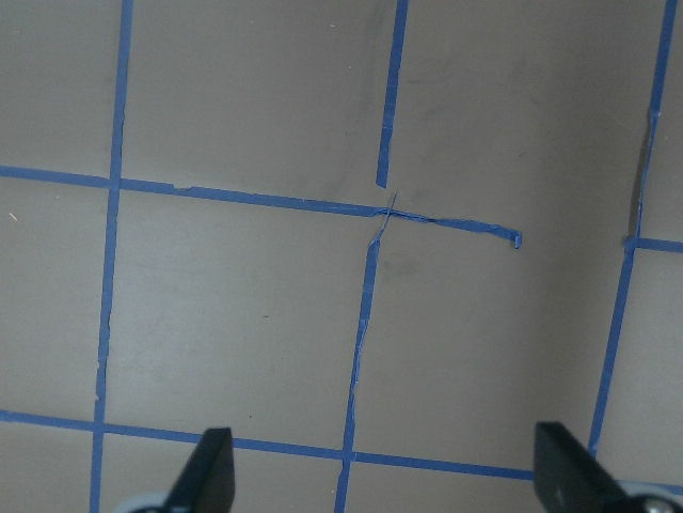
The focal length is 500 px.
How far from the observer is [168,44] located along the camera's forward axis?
43.8 cm

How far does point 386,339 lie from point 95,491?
0.325 meters

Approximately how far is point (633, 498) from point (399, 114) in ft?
1.245

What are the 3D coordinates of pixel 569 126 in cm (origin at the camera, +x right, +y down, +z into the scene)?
(20.3, -11.8, 44.3)

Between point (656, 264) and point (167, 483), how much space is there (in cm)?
51.1

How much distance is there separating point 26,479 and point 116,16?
44.9 cm

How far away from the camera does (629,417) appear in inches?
18.66

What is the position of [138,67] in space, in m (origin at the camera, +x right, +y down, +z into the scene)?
(-0.182, -0.169, 0.440)

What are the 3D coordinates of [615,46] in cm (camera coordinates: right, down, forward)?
(24.0, -18.7, 43.5)

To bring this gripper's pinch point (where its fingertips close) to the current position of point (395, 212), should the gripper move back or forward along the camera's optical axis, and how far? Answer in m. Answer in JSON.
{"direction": "forward", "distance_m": 0.292}

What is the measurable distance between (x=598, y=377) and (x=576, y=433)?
5.8 centimetres

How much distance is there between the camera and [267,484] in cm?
48.5

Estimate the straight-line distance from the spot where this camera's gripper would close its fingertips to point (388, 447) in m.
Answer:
0.344

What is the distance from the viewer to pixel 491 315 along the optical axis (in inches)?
18.25

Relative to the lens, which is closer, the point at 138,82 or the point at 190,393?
the point at 138,82

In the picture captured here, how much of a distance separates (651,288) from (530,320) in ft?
0.377

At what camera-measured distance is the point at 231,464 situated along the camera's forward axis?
5.63 inches

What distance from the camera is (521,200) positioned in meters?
0.451

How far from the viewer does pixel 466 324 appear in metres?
0.465

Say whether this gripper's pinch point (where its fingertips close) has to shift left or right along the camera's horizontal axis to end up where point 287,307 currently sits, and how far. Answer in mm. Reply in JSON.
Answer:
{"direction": "left", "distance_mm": 64}

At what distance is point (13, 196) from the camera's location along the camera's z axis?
0.454 m

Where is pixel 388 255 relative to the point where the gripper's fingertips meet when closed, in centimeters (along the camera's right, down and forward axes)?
(3.0, -6.0, 29.7)

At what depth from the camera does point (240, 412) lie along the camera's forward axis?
47.6 cm

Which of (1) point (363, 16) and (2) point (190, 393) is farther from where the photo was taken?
(2) point (190, 393)
